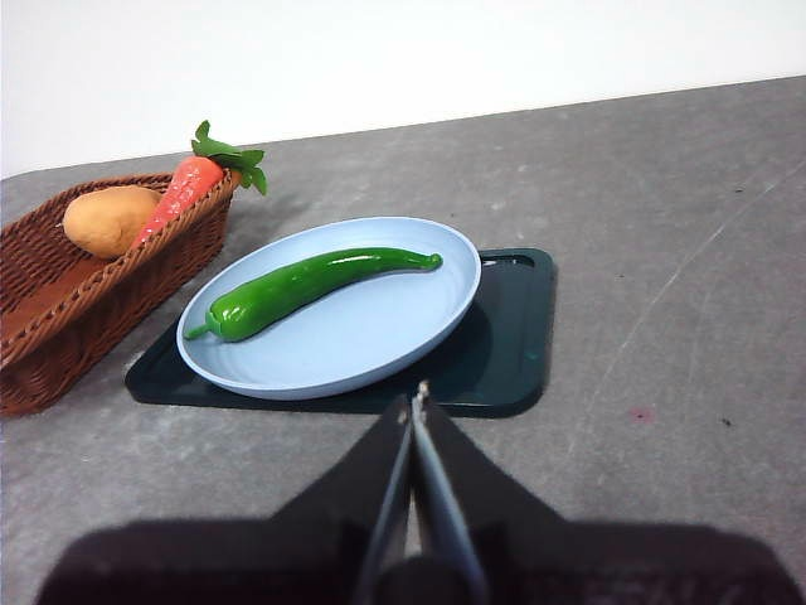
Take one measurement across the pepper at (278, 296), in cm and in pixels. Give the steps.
True size ~ 15.8 cm
Opposite edges: (186, 331), (408, 249)
Apparent size = sqrt((408 - 186)**2 + (331 - 249)**2) = 237 px
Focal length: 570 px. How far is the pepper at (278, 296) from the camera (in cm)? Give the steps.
Depth = focal length * true size / apparent size = 570 * 15.8 / 237 = 38.0 cm
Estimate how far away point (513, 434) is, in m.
0.28
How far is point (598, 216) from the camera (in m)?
0.45
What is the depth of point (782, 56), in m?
0.61
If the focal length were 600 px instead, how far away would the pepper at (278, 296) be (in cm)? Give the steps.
Depth = focal length * true size / apparent size = 600 * 15.8 / 237 = 40.0 cm
